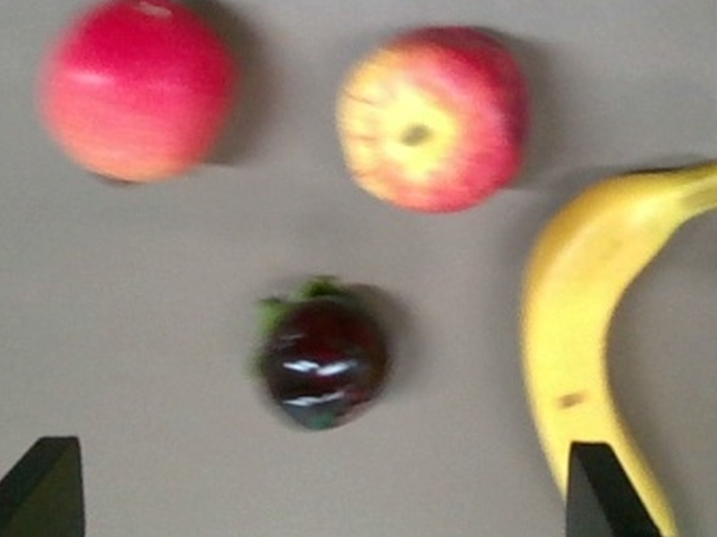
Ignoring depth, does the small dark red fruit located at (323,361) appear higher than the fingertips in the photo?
yes
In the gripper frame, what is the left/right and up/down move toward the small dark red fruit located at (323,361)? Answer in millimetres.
12 mm to the left and 35 mm down
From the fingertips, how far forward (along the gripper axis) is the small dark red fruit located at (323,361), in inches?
7.3 in
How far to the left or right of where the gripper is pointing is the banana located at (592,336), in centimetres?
9.5 cm to the right
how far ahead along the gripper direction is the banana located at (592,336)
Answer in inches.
6.2 in
